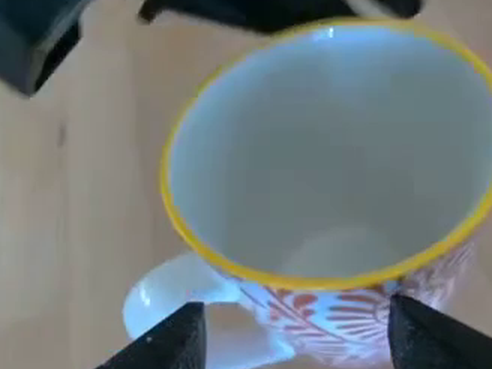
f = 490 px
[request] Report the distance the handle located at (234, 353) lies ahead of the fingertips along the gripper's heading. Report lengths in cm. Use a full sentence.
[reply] The forward distance from the fingertips along the gripper's pointing direction to the handle located at (234, 353) is 8.4 cm.
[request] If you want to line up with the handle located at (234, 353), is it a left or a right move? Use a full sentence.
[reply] Compared with the jaws, the handle located at (234, 353) is off to the left.
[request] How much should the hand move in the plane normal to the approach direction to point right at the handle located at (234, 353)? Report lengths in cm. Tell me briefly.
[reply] You'd move 1.5 cm left and 6.0 cm down.
